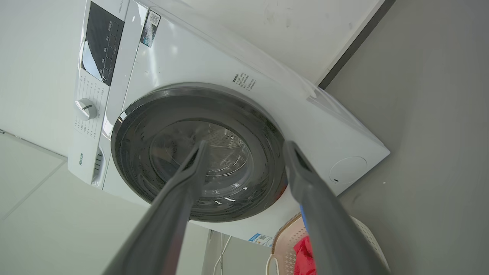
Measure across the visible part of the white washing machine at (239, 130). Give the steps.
Real span ≈ 82.5 cm
Edge pixels: (78, 75), (364, 174)
Apparent span = √((364 - 78)² + (174 - 75)²) = 303 px
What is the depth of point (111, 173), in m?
0.590
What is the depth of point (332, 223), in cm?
6.6
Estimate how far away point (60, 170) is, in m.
1.272
